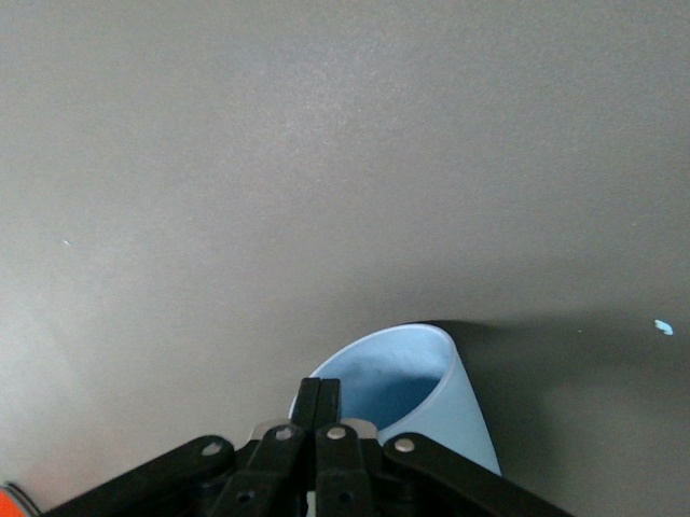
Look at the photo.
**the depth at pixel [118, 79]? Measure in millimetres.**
258 mm

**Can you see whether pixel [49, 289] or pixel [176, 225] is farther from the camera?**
pixel [49, 289]

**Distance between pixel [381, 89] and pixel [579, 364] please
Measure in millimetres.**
147 mm

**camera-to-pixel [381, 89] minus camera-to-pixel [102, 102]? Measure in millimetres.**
-91 mm

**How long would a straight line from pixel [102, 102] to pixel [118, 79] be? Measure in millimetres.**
25 mm

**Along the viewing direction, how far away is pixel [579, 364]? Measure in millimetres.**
180 mm

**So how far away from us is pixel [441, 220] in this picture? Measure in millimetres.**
188 mm

